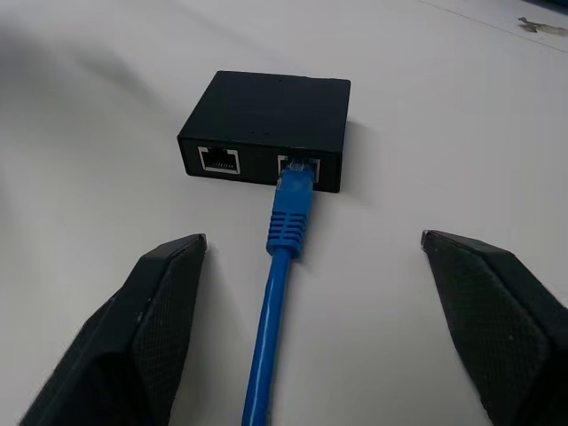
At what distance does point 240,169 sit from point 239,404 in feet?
0.237

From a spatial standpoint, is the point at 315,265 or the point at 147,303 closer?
the point at 147,303

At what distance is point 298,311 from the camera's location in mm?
94

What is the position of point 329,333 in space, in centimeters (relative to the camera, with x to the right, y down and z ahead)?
(1.3, 3.1, 9.0)

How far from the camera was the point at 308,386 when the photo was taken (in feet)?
0.269

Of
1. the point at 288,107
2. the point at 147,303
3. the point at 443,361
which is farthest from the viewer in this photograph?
the point at 288,107

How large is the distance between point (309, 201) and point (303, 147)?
18mm

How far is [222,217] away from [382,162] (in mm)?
64

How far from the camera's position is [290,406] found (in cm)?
7.9

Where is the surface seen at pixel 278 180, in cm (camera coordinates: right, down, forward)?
(0.0, -1.0, 11.2)

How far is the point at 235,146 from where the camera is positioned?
0.114 meters

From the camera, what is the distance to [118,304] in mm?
63

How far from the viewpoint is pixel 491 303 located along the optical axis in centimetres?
6.8

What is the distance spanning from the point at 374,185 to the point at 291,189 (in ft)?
0.116

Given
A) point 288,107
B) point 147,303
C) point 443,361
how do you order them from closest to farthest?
1. point 147,303
2. point 443,361
3. point 288,107

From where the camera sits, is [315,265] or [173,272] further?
[315,265]

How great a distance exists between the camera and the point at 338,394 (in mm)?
81

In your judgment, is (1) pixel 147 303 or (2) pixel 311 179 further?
(2) pixel 311 179

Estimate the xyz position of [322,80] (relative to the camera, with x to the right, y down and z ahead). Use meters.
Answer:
(0.017, -0.052, 0.138)

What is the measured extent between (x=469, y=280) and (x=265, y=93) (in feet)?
0.308

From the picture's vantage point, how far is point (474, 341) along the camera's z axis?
0.239 feet

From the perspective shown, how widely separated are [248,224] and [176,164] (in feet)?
0.131

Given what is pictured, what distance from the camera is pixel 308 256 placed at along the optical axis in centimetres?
10.6
